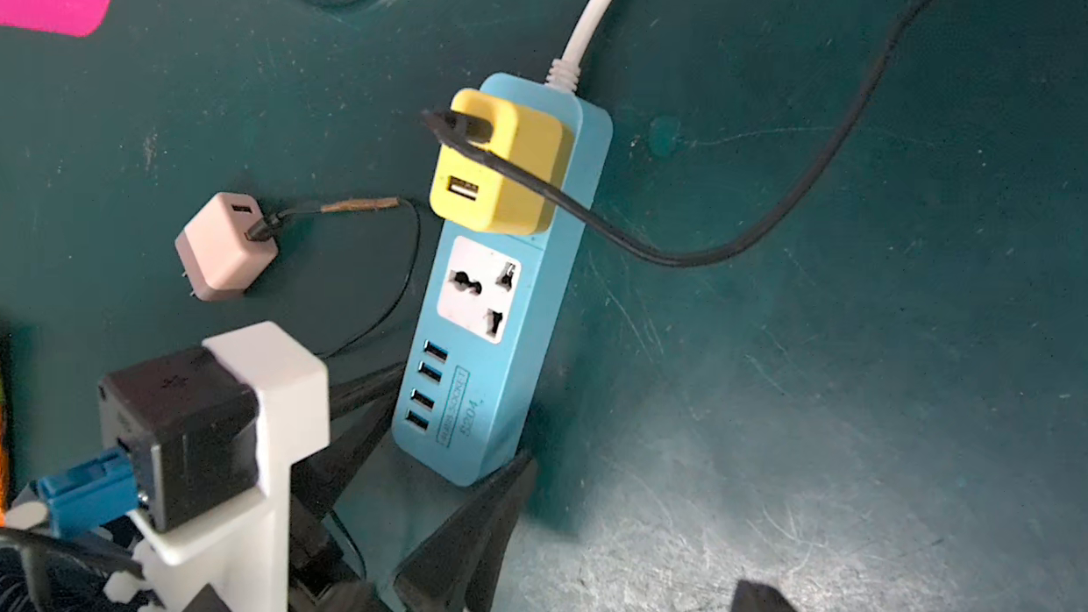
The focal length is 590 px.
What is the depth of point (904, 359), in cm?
20.8
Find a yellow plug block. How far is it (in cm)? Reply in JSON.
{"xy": [483, 201], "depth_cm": 20.3}
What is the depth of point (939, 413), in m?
0.203
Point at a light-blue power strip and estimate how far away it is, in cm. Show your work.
Position in the image: (460, 413)
Opposite edges: (419, 320), (544, 357)
Size in the image = √((544 − 419)² + (357 − 320)²) = 130 px
Actual size ≈ 5.5 cm
Distance = focal length × actual size / size in the image = 590 × 5.5 / 130 = 25.0 cm
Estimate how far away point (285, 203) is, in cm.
34.0
